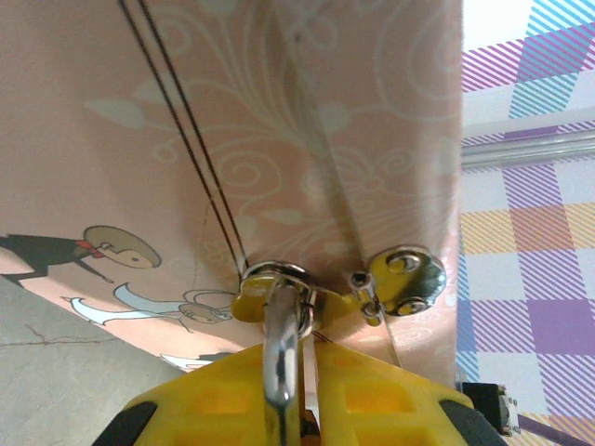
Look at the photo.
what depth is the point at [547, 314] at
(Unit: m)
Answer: 0.601 metres
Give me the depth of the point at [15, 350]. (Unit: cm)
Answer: 9.3 centimetres
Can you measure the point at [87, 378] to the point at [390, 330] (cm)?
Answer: 9.2 centimetres
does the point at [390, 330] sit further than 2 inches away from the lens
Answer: yes
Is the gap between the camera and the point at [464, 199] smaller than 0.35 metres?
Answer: no
